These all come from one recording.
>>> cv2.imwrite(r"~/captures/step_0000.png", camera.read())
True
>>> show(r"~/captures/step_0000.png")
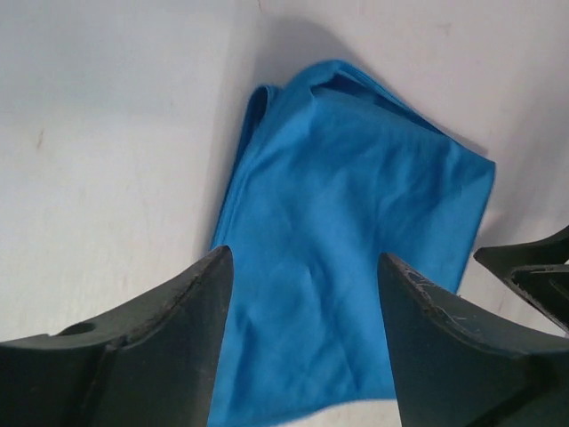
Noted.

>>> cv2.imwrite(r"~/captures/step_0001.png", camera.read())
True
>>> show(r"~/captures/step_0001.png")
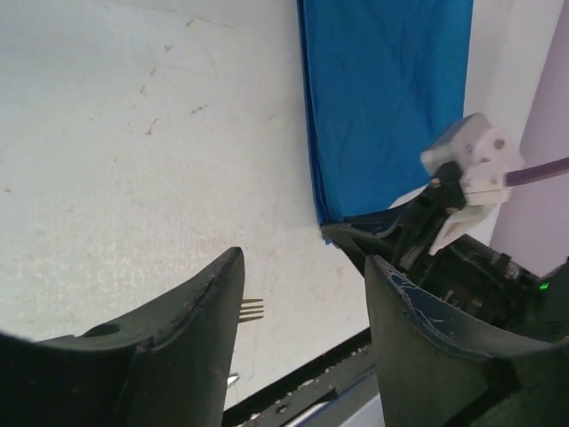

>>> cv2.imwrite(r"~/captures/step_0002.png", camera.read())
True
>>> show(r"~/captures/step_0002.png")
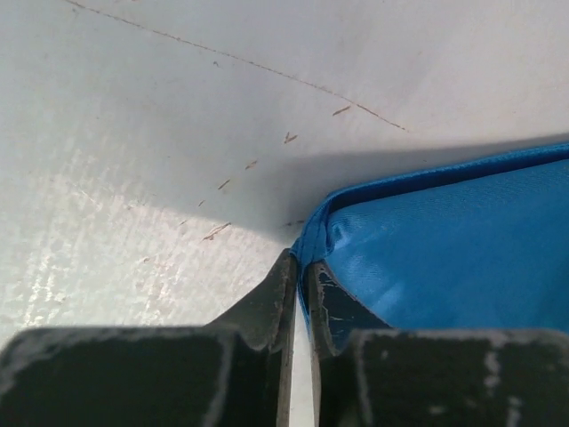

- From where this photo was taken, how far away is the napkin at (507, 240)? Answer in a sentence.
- Judging by eye, the napkin at (507, 240) is 0.19 meters from the camera.
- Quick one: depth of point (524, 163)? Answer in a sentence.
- Point (524, 163) appears at a camera distance of 0.17 meters.
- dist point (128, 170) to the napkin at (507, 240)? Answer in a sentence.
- The segment joining point (128, 170) and the napkin at (507, 240) has a length of 0.18 meters.
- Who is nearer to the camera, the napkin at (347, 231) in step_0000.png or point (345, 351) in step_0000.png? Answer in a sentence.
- From the camera's viewpoint, the closer of the napkin at (347, 231) in step_0000.png and point (345, 351) in step_0000.png is the napkin at (347, 231) in step_0000.png.
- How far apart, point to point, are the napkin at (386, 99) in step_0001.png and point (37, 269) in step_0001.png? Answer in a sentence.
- distance from the napkin at (386, 99) in step_0001.png to point (37, 269) in step_0001.png is roughly 0.31 meters
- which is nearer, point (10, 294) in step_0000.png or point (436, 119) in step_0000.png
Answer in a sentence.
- Point (10, 294) in step_0000.png and point (436, 119) in step_0000.png differ in depth, and the closer of them is point (10, 294) in step_0000.png.
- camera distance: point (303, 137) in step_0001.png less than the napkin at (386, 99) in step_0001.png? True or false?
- true
